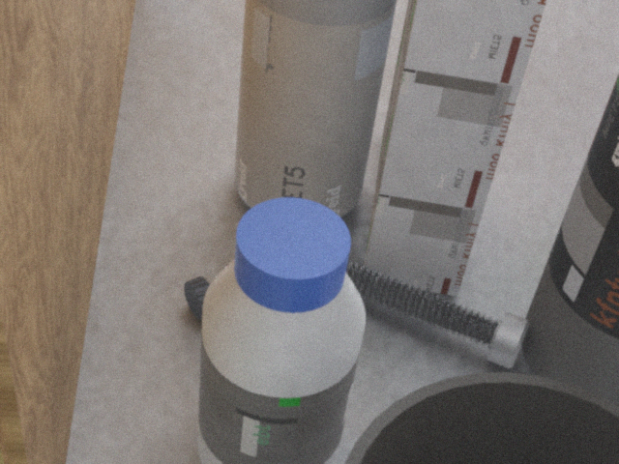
[request] Estimate the true distance between the bottle @ (280, 339) and the bolt @ (442, 313). Roughly is fine. Tell me briefly.
[reply] Just about 11 cm.
[request] Check which of the bolt @ (442, 313) and the bottle @ (280, 339) is farther from the camera. Tell me briefly.
[reply] the bolt
[request] Measure how far the surface at (138, 281) and the surface at (570, 334) are from each other. Roughly is fine. Tell me briefly.
[reply] Estimated: 16 cm.
[request] distance the surface at (301, 445) and the surface at (299, 192)
Roughly is fine. Tell me briefly.
[reply] Best guess: 12 cm.
[request] What's the straight distance from the surface at (332, 326) over to the surface at (406, 403)? Roughly is fine. Tell me briefly.
[reply] roughly 4 cm
[request] Along the viewing direction, how far away is the surface at (406, 403)? Roughly is fine. Answer in a sentence.
[reply] Its depth is about 24 cm.
[request] The surface at (570, 334) closer than the surface at (332, 326)?
[reply] No
[request] Next: depth of the surface at (138, 281) minus depth of the surface at (301, 445). Roughly is fine. Answer in a sentence.
[reply] Depth difference is 8 cm.
